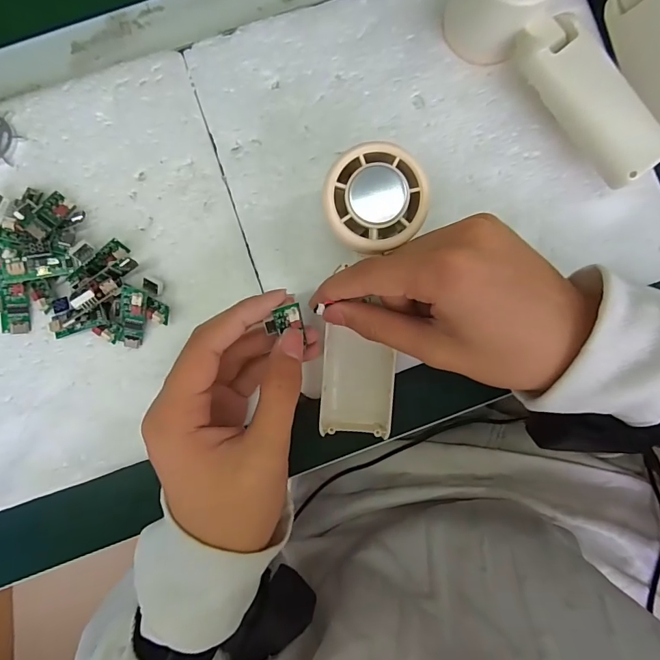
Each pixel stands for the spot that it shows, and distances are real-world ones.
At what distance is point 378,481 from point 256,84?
1.125 feet

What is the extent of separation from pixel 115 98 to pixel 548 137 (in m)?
0.29

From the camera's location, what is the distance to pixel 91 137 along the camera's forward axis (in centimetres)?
26.1

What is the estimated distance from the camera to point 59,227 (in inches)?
9.73

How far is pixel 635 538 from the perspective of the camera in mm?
346

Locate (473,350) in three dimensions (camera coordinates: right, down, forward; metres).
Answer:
(0.068, 0.008, 0.197)

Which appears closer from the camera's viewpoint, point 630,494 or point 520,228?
point 520,228

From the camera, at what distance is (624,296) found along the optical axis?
0.19 m

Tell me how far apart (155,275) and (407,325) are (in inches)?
6.32

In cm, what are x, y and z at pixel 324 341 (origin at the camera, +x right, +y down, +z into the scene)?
(-0.3, 0.6, 24.8)

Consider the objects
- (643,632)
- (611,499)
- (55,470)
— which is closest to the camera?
(643,632)

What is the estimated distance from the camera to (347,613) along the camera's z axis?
253 millimetres

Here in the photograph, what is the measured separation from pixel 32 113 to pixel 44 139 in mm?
20

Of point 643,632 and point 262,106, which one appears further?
point 262,106

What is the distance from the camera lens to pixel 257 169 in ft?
0.87

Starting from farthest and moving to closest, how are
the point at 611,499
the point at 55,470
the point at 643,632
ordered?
the point at 611,499, the point at 55,470, the point at 643,632

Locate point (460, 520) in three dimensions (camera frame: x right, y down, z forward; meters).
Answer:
(0.093, 0.136, 0.307)

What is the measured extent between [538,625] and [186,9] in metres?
0.44

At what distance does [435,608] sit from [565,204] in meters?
0.27

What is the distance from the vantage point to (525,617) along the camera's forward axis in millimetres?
240

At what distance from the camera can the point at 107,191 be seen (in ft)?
0.85

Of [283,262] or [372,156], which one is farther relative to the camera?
[283,262]

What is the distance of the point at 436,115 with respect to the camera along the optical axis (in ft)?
0.88
